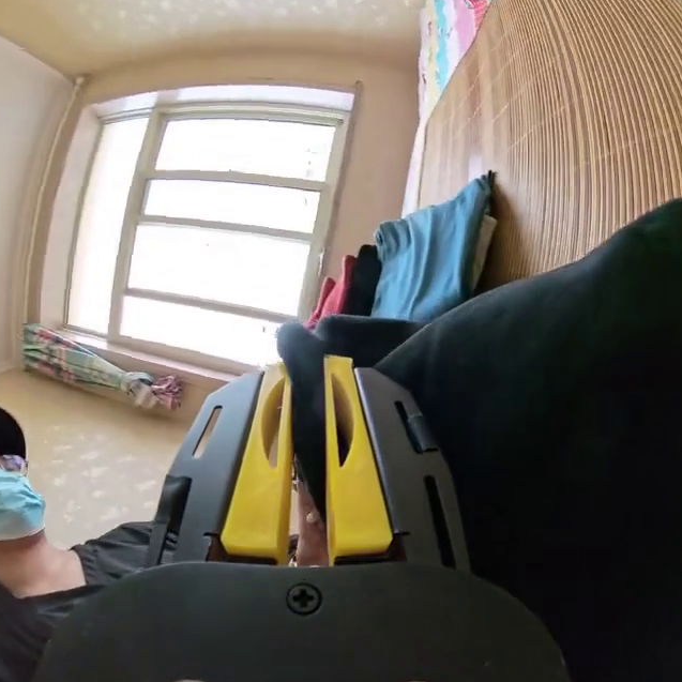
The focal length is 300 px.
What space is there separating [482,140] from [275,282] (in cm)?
140.0

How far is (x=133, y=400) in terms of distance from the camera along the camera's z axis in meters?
1.521

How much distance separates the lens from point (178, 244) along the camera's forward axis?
1650 mm

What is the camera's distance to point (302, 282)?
1.640m

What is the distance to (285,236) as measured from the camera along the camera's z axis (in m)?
1.632

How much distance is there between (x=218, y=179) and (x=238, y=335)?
979 millimetres

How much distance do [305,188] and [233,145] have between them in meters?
0.574

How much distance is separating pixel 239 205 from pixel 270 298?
1.972ft

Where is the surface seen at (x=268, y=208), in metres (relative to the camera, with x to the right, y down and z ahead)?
(-0.405, -0.782, 1.635)

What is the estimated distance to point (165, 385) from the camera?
150.6 cm

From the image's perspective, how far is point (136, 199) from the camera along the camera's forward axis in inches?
62.13

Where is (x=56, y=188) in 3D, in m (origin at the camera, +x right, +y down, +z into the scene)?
(-1.876, -1.119, 1.302)

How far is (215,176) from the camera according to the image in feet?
5.228

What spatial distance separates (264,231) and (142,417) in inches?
52.05

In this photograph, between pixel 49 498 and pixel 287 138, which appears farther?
pixel 287 138

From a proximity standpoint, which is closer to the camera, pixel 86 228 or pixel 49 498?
pixel 49 498

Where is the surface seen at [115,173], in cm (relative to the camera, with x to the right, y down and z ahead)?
(-153.6, -124.1, 155.9)

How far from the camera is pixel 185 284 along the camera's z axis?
1.680 m

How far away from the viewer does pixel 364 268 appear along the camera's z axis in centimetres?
55.1

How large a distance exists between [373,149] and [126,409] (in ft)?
6.737

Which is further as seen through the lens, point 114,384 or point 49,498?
point 114,384
